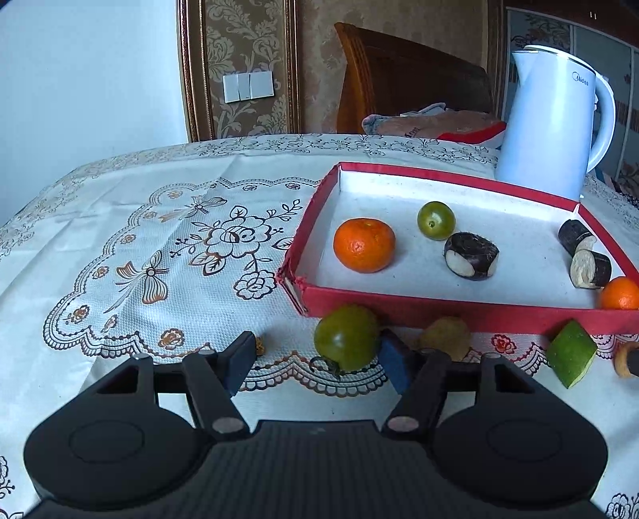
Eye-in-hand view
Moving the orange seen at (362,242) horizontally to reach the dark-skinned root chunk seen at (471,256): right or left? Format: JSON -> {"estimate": "right"}
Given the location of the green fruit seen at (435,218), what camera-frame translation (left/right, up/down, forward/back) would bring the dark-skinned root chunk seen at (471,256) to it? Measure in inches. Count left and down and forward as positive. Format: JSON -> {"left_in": 0.5, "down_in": -1.3, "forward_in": 1.5}
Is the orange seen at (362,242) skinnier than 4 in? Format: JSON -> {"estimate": true}
